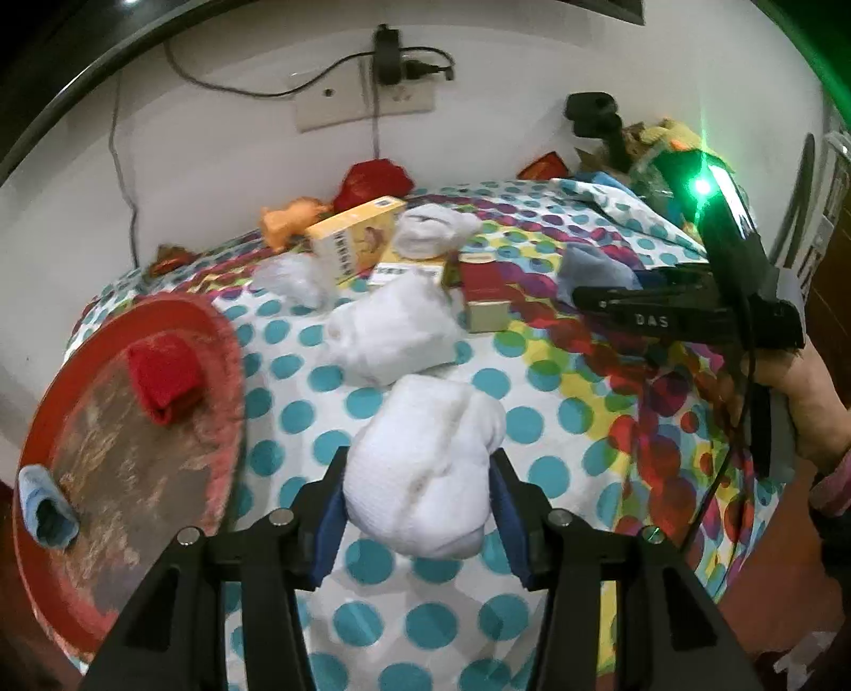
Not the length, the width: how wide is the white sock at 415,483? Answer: 0.044 meters
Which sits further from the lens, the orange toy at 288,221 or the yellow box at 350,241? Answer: the orange toy
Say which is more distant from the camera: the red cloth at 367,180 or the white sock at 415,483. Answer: the red cloth
